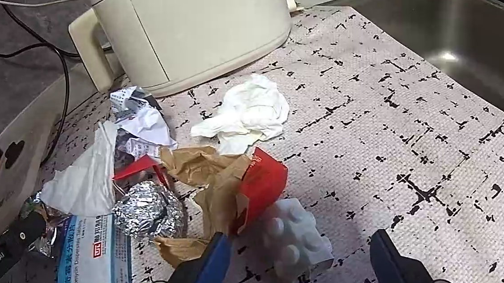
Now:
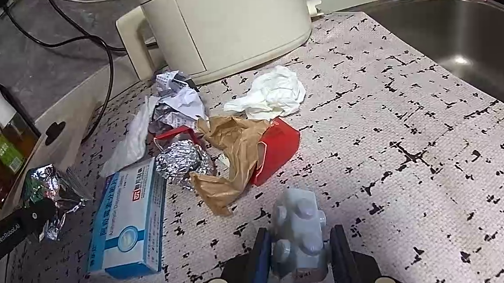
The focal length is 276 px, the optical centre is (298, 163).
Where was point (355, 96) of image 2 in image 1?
[349, 113]
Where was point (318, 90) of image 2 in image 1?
[304, 105]
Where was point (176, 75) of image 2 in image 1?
[133, 92]
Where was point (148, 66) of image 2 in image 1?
[106, 74]
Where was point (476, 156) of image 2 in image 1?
[497, 192]
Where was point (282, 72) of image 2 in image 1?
[259, 82]
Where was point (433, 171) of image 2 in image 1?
[450, 212]
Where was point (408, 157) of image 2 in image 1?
[421, 195]
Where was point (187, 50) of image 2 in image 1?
[146, 57]
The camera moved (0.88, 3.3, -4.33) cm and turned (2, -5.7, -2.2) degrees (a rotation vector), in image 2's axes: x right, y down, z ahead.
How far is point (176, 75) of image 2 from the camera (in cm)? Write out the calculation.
Match in image 1: (133, 92)
Lens distortion: too large to triangulate
Depth ≈ 24.2 cm
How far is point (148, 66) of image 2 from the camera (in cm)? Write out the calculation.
Match in image 1: (106, 74)
Lens distortion: too large to triangulate
Depth ≈ 36.0 cm
